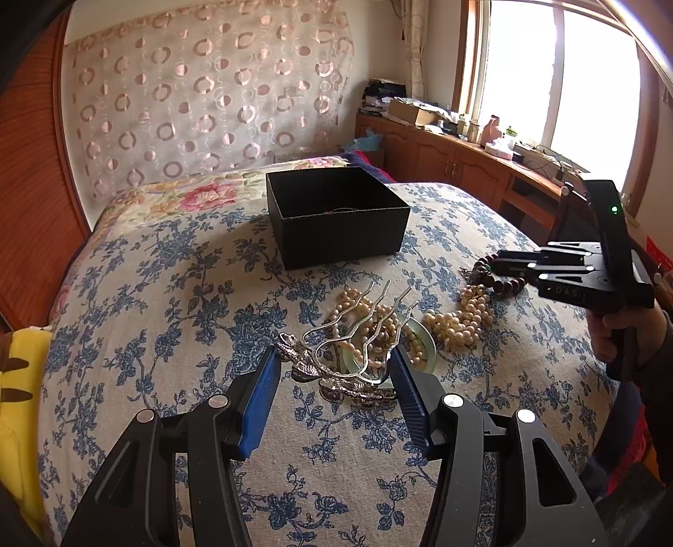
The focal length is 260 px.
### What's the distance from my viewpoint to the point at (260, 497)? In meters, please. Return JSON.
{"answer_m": 0.106}

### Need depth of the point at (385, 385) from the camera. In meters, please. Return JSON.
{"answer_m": 0.164}

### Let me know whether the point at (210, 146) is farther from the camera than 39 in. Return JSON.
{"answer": true}

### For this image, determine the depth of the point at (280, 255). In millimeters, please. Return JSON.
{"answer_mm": 262}

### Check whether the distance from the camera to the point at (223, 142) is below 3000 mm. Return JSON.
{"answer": true}

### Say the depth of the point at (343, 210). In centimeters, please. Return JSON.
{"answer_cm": 32.7}

